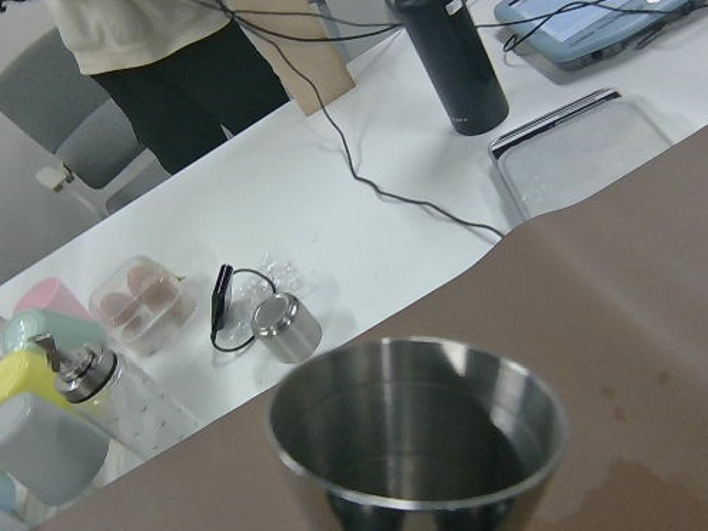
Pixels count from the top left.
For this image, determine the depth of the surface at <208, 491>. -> Approximately 47.1 cm.
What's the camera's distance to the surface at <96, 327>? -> Approximately 71.4 cm.
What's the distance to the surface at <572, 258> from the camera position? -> Approximately 45.4 cm.
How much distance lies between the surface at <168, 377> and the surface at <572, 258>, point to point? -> Approximately 48.8 cm.
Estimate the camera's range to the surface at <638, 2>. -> Approximately 75.7 cm.
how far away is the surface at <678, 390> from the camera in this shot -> Approximately 36.1 cm.
